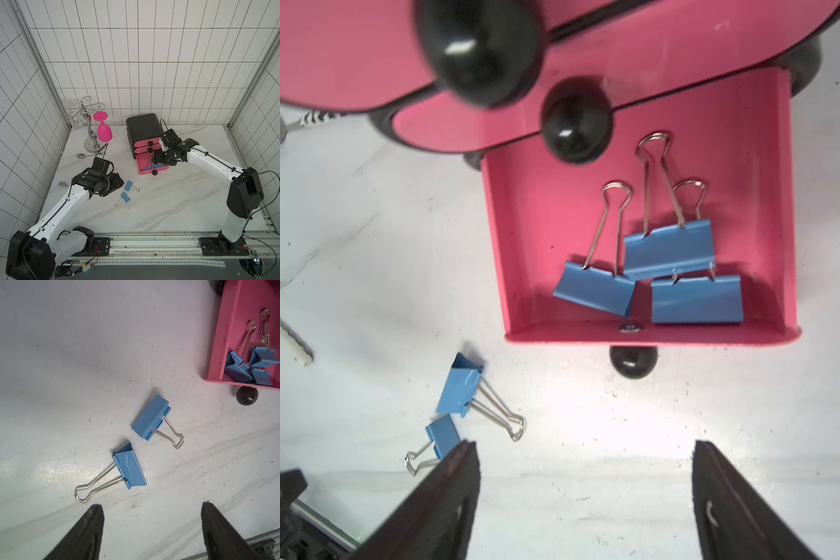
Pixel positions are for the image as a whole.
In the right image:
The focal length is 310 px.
Given the spot at pixel (x=285, y=439) and the spot at pixel (x=720, y=210), the farther one from the lens is the spot at pixel (x=285, y=439).
The spot at pixel (x=802, y=398) sits 173 mm from the camera.
The scene depth at the open bottom drawer near (x=525, y=234) is 227 mm.
The z-distance from the camera to the spot at pixel (x=305, y=79) is 87 mm.
The scene depth at the spot at pixel (x=489, y=462) is 282 mm.
In this image, the depth of the spot at pixel (x=759, y=61) is roughly 112 mm.
The z-distance from the camera to the spot at pixel (x=498, y=322) is 266 mm.
